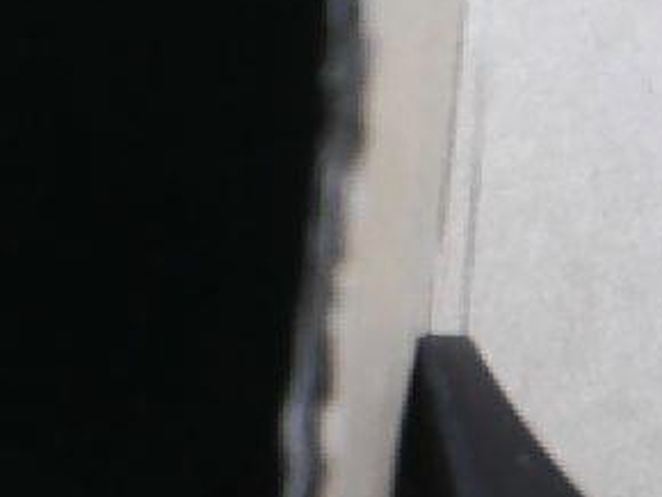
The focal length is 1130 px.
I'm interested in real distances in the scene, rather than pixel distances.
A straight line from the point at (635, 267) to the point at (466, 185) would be 1.6 in long.
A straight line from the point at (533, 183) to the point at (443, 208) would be 0.7 in long.
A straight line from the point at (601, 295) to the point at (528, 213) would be 0.9 in long.
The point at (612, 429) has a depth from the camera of 7.5 in.
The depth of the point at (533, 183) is 6.5 in.
